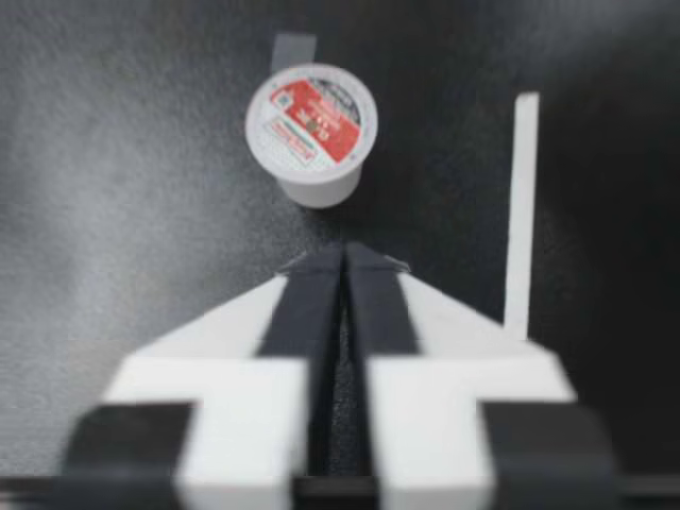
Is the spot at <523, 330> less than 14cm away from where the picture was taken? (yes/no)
No

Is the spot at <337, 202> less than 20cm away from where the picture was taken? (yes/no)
No

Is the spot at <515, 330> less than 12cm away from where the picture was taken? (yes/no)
No

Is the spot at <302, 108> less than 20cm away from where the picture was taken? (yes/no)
No

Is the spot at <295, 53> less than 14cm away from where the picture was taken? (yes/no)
No

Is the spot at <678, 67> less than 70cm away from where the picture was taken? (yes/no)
Yes

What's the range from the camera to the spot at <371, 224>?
Roughly 28.3cm

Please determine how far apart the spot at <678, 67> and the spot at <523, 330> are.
Roughly 14.2cm

